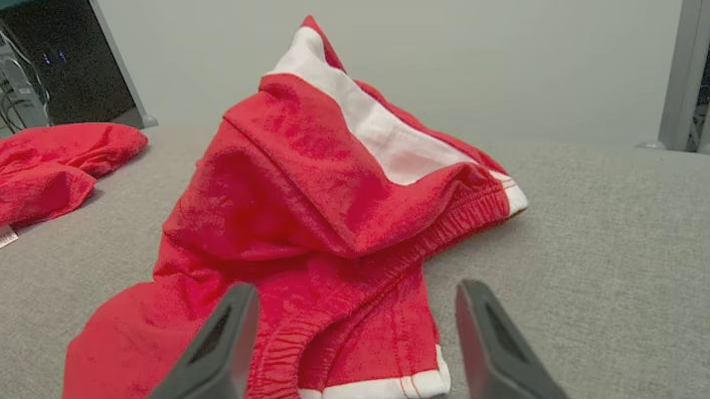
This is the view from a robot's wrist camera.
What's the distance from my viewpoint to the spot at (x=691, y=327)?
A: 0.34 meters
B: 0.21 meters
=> B: 0.21 meters
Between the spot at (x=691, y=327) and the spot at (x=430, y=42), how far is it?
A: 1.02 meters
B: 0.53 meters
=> B: 0.53 meters
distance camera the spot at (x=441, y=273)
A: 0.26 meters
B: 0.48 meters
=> A: 0.26 meters
